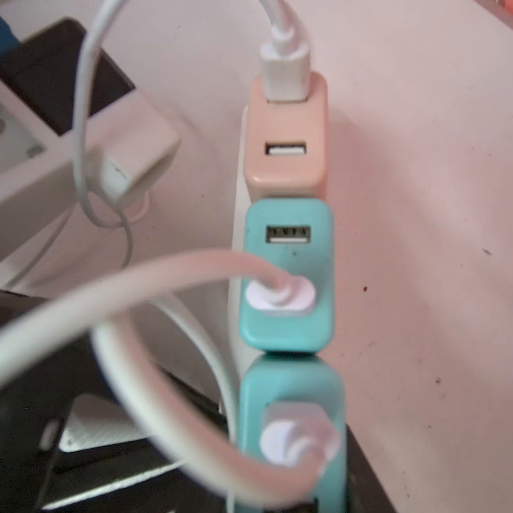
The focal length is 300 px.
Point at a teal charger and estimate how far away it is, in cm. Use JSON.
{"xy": [289, 225], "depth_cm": 8.6}
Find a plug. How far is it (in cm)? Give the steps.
Location: (285, 128)
Endpoints: (245, 136), (327, 136)
Size in the image = 327 - 245 = 82 px
True size: about 2.6 cm
Distance = focal length * true size / size in the image = 300 * 2.6 / 82 = 9.5 cm
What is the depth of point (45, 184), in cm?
9.0
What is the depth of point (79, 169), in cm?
9.6
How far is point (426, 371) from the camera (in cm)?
14.6
